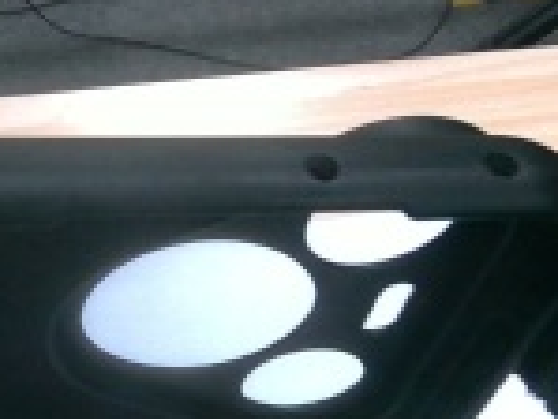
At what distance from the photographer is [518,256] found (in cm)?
8.6

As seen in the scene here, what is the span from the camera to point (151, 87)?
0.363 metres

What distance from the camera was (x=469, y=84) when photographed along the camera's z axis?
408mm

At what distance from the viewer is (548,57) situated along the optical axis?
43.4cm

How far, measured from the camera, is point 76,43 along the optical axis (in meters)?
1.446

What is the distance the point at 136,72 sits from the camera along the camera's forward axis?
142.8 centimetres

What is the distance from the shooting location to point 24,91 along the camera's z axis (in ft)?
4.406

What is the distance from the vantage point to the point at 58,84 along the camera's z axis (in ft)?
4.494

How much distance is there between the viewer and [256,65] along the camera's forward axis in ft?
4.957
